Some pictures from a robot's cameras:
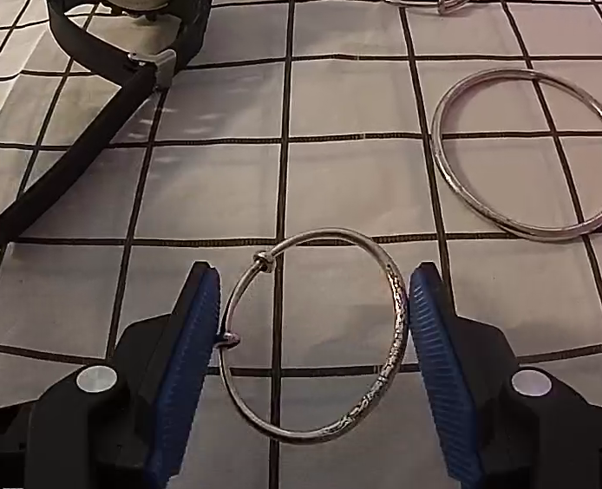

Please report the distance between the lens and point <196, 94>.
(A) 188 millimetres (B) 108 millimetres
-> A
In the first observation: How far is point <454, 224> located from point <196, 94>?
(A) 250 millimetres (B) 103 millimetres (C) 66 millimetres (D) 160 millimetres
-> B
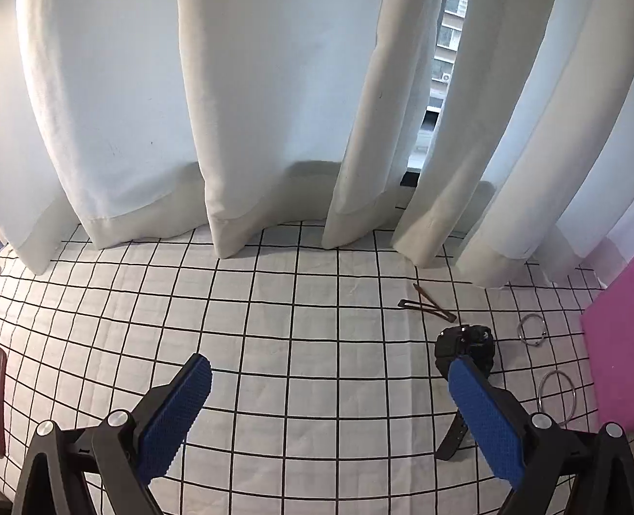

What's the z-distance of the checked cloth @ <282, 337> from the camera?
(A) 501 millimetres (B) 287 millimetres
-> B
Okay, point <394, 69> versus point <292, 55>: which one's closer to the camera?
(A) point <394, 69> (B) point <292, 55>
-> A
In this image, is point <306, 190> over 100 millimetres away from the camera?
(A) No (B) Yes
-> B
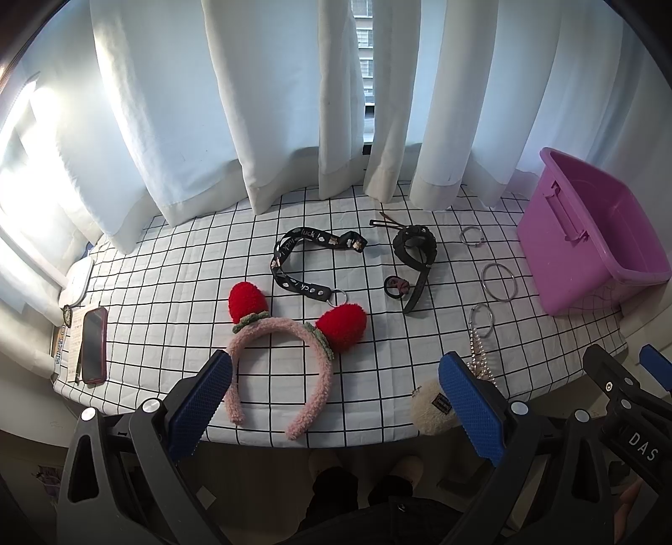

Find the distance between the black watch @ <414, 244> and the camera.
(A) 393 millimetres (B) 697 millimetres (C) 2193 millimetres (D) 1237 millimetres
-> A
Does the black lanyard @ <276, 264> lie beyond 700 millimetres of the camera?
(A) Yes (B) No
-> B
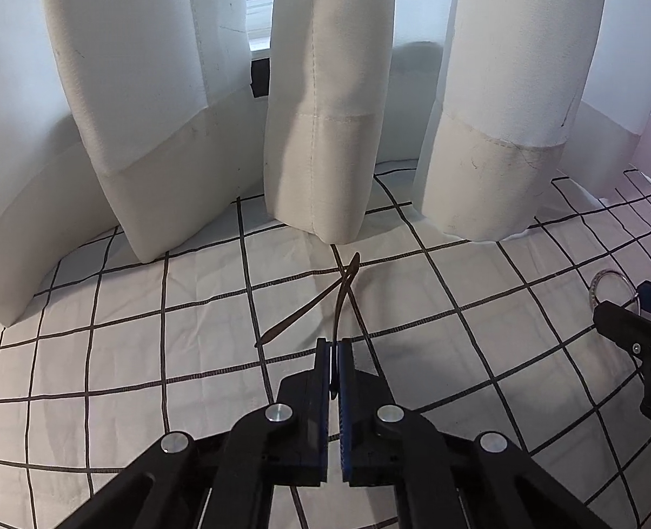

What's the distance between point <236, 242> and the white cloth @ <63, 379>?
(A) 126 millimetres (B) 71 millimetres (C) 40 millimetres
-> A
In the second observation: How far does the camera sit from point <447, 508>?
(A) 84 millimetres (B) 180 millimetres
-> B
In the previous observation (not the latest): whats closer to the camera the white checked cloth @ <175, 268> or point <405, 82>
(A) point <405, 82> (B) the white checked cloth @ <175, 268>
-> A
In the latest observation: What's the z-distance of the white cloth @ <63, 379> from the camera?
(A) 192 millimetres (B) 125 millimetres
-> B
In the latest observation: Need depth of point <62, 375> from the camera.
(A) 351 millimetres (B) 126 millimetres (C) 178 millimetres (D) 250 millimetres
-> B
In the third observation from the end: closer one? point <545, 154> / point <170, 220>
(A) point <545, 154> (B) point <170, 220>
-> A
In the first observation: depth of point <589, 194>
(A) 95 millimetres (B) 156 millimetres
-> B
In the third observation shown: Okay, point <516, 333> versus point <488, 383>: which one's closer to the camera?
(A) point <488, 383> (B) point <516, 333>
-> A
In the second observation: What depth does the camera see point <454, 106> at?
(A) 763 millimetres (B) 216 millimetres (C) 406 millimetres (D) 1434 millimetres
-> B
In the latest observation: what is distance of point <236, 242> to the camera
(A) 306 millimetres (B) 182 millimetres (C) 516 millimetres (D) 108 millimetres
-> B
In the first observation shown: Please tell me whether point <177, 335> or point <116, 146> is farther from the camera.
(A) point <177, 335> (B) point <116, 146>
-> B
